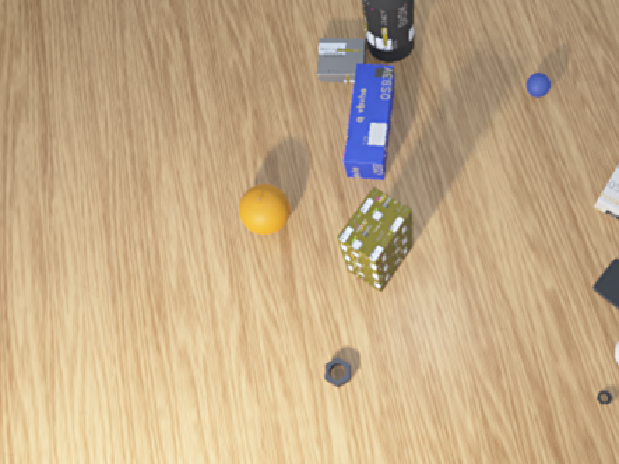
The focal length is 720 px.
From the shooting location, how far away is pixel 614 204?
3.639 ft

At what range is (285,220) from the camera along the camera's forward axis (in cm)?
116.8

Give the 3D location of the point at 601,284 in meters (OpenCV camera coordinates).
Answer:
(0.462, 0.083, 1.092)

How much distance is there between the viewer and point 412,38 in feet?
4.128

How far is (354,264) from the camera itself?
43.15 inches

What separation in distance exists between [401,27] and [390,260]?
1.346 ft

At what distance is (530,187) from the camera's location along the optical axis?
117.0cm

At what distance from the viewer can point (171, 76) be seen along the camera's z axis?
1.341m

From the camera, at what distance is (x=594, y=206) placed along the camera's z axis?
1138mm

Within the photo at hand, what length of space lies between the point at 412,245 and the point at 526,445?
1.148ft

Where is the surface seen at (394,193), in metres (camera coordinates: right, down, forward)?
(0.145, -0.065, 1.202)

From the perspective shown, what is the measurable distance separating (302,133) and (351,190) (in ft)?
0.465

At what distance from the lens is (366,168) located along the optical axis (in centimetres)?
117.6

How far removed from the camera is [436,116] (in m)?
1.238

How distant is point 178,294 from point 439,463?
49.1 centimetres

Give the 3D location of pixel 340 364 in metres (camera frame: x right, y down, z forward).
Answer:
(0.049, 0.201, 1.106)
